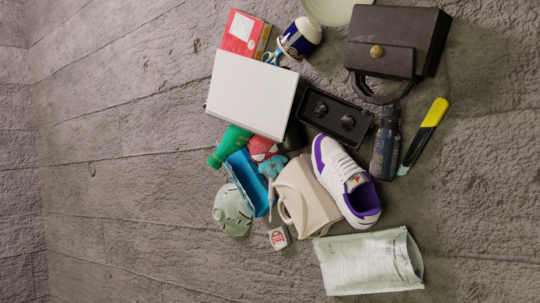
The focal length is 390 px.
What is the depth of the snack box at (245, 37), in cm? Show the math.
Edge pixels: (225, 28), (267, 41)
True size: about 12.8 cm
Apparent size = sqrt((267 - 225)^2 + (41 - 28)^2) = 44 px
Depth = focal length * true size / apparent size = 390 * 12.8 / 44 = 113.5 cm
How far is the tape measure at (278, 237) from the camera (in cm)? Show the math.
Edge pixels: (276, 227), (283, 248)
True size: about 6.1 cm
Apparent size = sqrt((283 - 276)^2 + (248 - 227)^2) = 22 px
Depth = focal length * true size / apparent size = 390 * 6.1 / 22 = 108.1 cm
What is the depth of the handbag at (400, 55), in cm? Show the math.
Edge pixels: (343, 53), (442, 52)
True size: about 20.5 cm
Apparent size = sqrt((442 - 343)^2 + (53 - 52)^2) = 99 px
Depth = focal length * true size / apparent size = 390 * 20.5 / 99 = 80.8 cm
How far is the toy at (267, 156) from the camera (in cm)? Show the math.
Edge pixels: (248, 142), (283, 168)
True size: about 11.6 cm
Apparent size = sqrt((283 - 248)^2 + (168 - 142)^2) = 44 px
Depth = focal length * true size / apparent size = 390 * 11.6 / 44 = 102.8 cm
